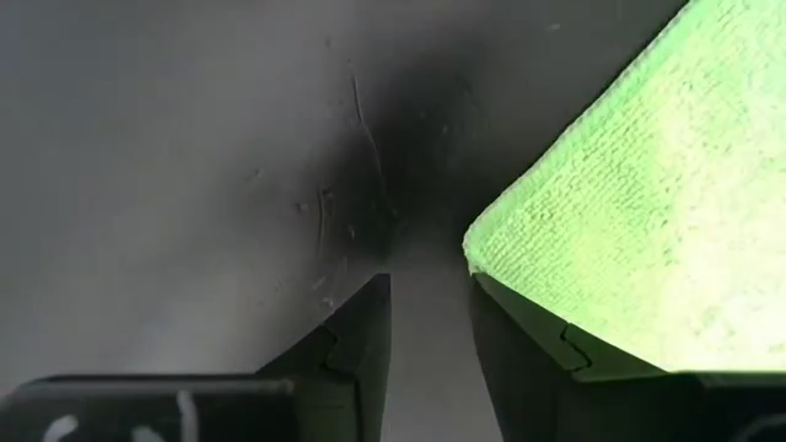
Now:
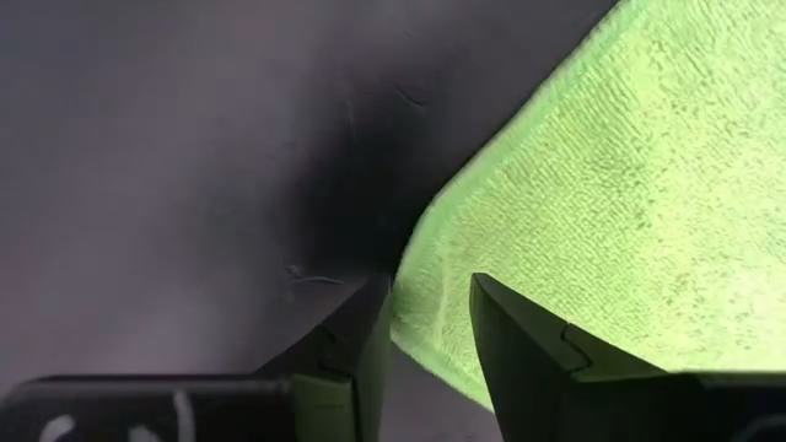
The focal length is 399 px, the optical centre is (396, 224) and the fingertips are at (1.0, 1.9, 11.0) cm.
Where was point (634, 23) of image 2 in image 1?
[664, 66]
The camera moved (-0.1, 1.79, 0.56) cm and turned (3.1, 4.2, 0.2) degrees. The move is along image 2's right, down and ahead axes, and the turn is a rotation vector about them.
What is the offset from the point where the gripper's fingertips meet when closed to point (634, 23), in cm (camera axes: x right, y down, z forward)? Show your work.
Same point in image 1: (664, 66)
Lens distortion: small
Without the rotation = (664, 66) rotated by (-3.1, -4.2, -0.2) degrees = (618, 96)
Parallax in y = 96 - 23 = 73 px
Pixels from centre = 96 - 224 = -128 px
Depth = (focal length * move down - pixels from centre * move ahead) / parallax = (399 * 1.79 - (-128) * 0.56) / 73 = (714.21 - (-71.68)) / 73 = 785.89 / 73 = 10.8 cm
Right of the camera = (x - centre x) * depth / focal length = (634 - 396) * 10.8 / 399 = 6.4 cm
Down from the camera = (y - centre y) * depth / focal length = (23 - 224) * 10.8 / 399 = -5.4 cm
From the fingertips = (right, down, depth) - fingertips = (6.4, -5.4, 10.8) - (1.0, 1.9, 11.0) = (5.4, -7.3, -0.2) cm
Between the fingers? no
